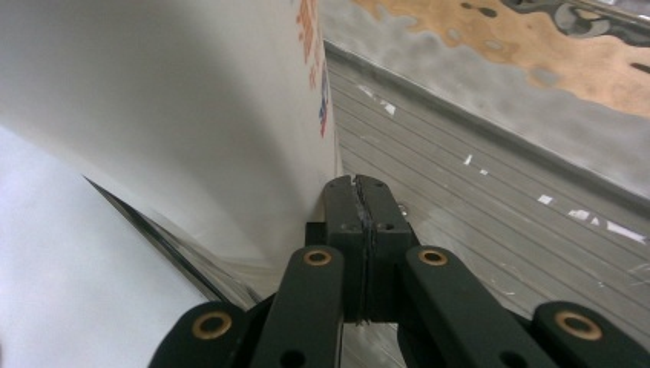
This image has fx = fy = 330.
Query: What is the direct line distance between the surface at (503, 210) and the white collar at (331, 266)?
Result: Not in view.
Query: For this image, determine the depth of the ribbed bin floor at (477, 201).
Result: 165 mm.
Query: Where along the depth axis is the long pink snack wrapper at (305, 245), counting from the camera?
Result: No long pink snack wrapper visible.
